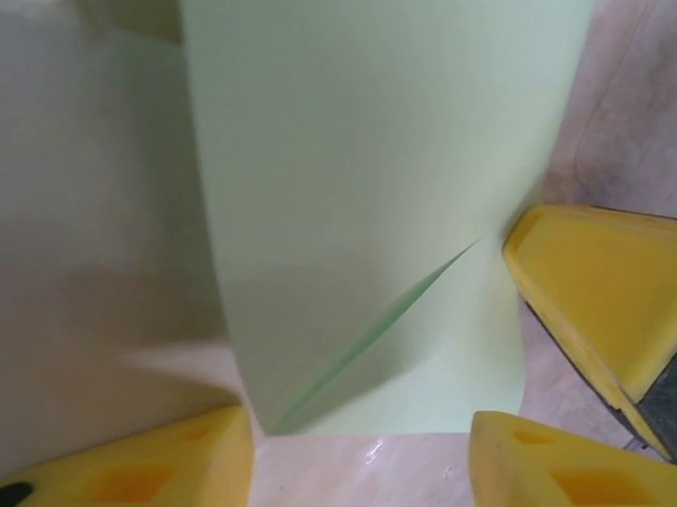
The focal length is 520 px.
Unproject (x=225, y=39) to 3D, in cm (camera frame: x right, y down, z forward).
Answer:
(-1.4, -2.6, 6.2)

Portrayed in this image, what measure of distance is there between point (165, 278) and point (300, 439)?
0.06 m

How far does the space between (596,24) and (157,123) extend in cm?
10.6

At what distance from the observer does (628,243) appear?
9.2 cm

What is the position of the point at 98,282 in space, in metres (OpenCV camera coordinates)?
(-0.030, 0.004, 0.065)

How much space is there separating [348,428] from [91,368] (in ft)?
0.22

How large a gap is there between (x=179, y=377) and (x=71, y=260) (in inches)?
1.09

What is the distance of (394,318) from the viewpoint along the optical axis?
0.375 feet

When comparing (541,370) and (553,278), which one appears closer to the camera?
(553,278)

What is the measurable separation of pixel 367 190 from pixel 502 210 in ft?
0.17

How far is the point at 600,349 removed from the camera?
0.304 feet

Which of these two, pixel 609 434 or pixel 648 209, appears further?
pixel 609 434

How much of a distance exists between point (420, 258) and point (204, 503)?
0.06 meters

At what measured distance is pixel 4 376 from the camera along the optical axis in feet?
0.21

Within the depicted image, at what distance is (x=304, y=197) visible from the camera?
0.267ft

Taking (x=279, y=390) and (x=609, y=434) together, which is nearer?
(x=279, y=390)

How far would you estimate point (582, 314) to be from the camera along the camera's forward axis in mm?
96

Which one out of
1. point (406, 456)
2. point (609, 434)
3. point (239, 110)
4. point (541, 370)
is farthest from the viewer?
point (609, 434)

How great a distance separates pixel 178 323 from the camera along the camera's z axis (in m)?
0.08

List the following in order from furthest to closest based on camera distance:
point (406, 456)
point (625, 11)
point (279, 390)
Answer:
1. point (406, 456)
2. point (625, 11)
3. point (279, 390)

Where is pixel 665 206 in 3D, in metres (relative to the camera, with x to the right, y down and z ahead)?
(0.147, -0.021, 0.223)

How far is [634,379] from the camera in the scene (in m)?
0.09

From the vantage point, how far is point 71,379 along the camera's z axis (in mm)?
69
